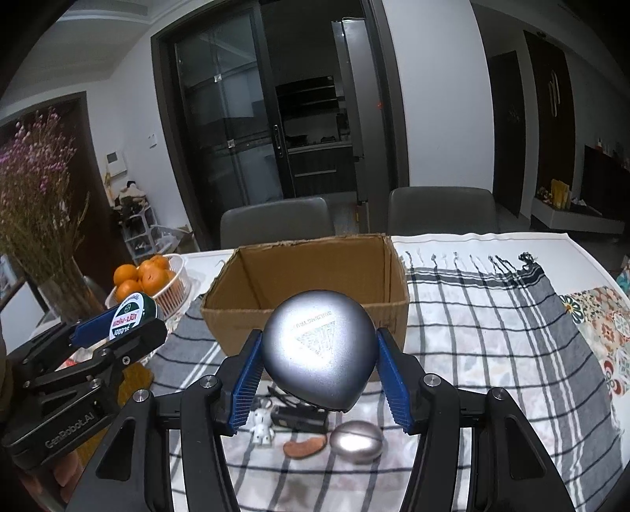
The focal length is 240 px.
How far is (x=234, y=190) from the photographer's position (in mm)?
1593

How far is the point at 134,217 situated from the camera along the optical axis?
1384 mm

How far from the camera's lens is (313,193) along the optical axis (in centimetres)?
332.2

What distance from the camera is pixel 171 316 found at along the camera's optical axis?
0.495 m

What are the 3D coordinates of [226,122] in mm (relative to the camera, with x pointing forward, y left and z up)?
(1308, 608, 985)

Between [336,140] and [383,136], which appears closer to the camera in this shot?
[383,136]

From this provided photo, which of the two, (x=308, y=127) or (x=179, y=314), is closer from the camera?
(x=179, y=314)

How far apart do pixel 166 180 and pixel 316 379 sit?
1.906m

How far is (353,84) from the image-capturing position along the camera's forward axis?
119.9 cm

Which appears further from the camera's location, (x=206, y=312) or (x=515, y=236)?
(x=515, y=236)

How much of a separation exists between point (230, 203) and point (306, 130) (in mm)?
2196

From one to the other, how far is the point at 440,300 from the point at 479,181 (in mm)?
1271

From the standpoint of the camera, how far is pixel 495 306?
14.29 inches

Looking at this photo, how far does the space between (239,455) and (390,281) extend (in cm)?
31.6

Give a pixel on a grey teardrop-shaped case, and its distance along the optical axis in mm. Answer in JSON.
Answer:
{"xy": [319, 355], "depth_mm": 96}

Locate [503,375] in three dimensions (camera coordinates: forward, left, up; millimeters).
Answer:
(253, -268, -151)

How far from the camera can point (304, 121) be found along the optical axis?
3054mm

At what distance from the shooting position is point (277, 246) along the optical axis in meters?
0.358

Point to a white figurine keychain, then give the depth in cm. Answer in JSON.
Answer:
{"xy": [263, 427], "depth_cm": 25.0}

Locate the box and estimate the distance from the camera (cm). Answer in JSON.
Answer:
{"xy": [311, 272], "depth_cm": 38.0}
